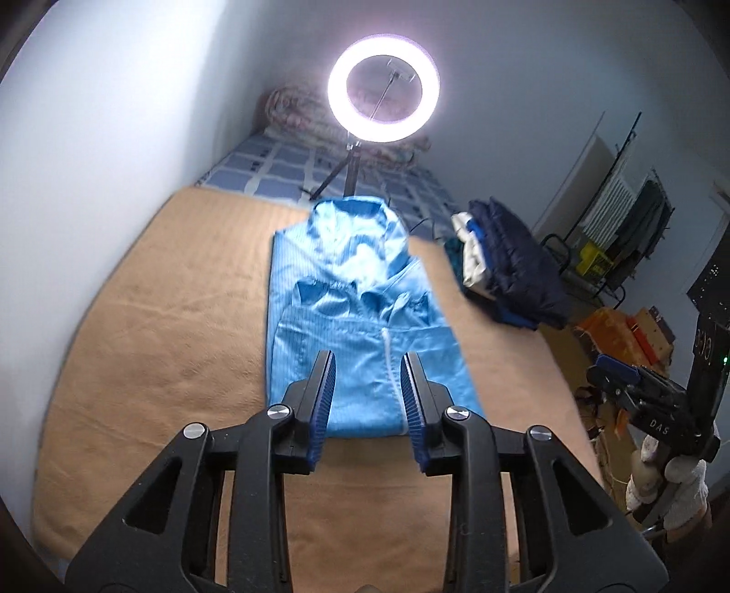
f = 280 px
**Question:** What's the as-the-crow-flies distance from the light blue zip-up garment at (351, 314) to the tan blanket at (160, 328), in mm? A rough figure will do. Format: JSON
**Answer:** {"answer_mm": 299}

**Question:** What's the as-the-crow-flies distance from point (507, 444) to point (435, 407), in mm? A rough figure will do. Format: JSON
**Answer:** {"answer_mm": 27}

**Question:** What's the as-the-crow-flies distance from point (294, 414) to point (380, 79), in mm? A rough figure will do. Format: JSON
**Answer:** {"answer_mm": 717}

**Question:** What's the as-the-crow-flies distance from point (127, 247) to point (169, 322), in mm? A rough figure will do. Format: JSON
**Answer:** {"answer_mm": 214}

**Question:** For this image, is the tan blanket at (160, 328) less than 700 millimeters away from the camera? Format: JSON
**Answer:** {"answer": true}

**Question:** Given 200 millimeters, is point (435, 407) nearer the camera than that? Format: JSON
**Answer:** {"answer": true}

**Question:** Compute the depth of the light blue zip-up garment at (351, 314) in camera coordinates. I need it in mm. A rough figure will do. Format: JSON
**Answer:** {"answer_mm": 463}

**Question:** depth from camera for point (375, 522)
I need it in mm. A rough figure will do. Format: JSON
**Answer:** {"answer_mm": 245}

